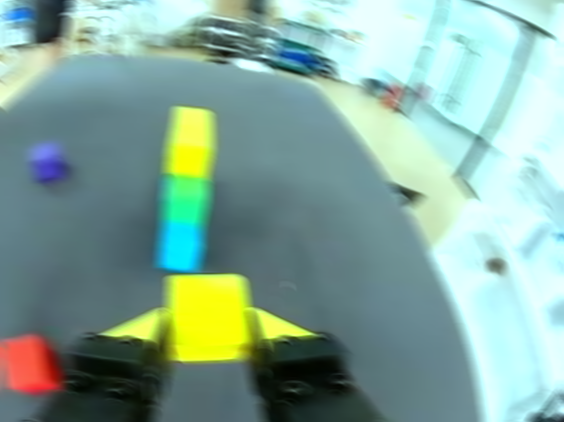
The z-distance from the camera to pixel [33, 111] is 29.2 cm.
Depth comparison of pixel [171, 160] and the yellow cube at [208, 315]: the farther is pixel [171, 160].
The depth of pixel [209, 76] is 54.6 cm.
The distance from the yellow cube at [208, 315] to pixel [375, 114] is 371.5 cm.
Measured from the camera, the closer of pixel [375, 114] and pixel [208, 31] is pixel [208, 31].
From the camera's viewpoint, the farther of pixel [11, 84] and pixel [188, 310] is pixel [11, 84].
